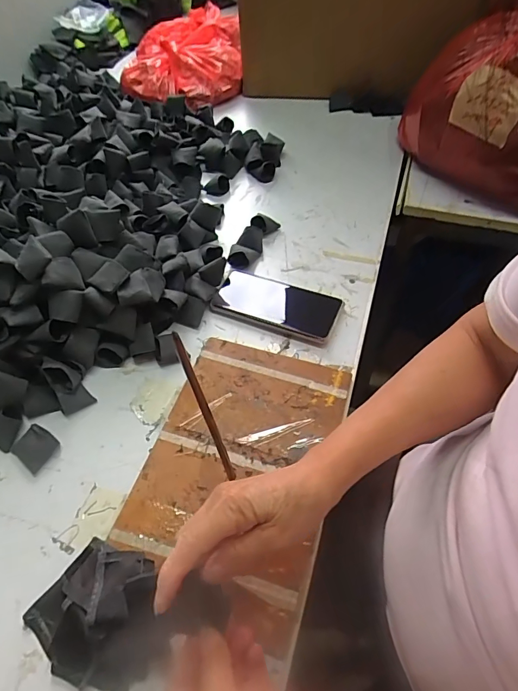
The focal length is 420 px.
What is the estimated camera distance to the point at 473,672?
0.941 ft

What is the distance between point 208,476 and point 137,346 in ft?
0.596

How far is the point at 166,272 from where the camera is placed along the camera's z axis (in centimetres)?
52.8

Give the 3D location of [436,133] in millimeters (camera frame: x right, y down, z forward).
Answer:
(272, -325, 642)

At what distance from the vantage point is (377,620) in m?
0.542

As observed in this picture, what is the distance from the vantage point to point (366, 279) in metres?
0.577

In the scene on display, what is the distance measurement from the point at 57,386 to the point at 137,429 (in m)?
0.101

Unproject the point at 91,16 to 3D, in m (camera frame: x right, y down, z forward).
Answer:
(-0.381, -0.749, 0.950)

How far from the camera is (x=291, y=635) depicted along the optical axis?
13.37 inches

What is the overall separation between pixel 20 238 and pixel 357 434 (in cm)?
45.6

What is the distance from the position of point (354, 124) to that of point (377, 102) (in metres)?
0.078

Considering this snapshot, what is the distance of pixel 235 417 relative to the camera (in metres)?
0.448

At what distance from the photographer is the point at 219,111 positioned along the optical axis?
0.833 meters

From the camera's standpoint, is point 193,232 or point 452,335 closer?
point 452,335

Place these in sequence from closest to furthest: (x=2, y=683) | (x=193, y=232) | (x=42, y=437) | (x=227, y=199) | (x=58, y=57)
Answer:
1. (x=2, y=683)
2. (x=42, y=437)
3. (x=193, y=232)
4. (x=227, y=199)
5. (x=58, y=57)

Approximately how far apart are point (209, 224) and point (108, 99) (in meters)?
0.356

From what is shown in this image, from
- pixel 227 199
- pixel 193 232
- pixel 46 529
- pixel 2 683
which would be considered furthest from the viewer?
pixel 227 199

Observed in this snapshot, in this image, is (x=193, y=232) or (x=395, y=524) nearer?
(x=395, y=524)

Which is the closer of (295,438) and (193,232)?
(295,438)

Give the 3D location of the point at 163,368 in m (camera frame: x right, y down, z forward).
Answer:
(-0.116, 0.028, 0.504)

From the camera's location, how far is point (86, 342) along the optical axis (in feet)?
1.617

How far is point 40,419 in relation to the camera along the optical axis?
47.0cm

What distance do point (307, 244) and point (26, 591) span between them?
1.730 ft
